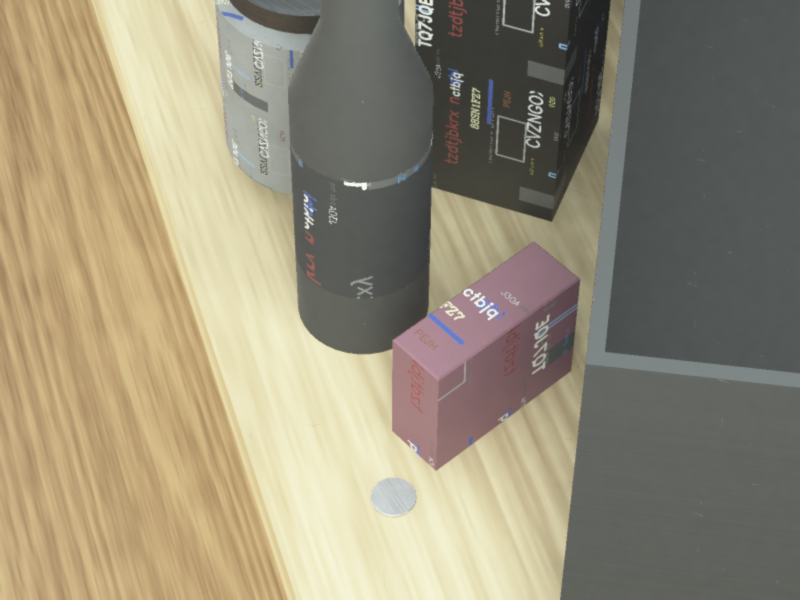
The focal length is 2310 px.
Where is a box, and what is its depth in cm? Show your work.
Position in the image: (483, 355)
Edge pixels: (392, 421), (579, 283)
Apparent size = sqrt((579 - 392)^2 + (421 - 283)^2) = 232 px
Physical size ≈ 10.1 cm
Depth = focal length * physical size / apparent size = 2310 * 10.1 / 232 = 100.6 cm
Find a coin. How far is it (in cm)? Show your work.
Position in the image: (393, 497)
Edge pixels: (371, 497), (416, 497)
Apparent size = 416 - 371 = 45 px
Physical size ≈ 1.9 cm
Depth = focal length * physical size / apparent size = 2310 * 1.9 / 45 = 97.5 cm
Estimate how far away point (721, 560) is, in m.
0.838
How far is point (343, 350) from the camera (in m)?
1.040
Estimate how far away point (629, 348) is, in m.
1.039
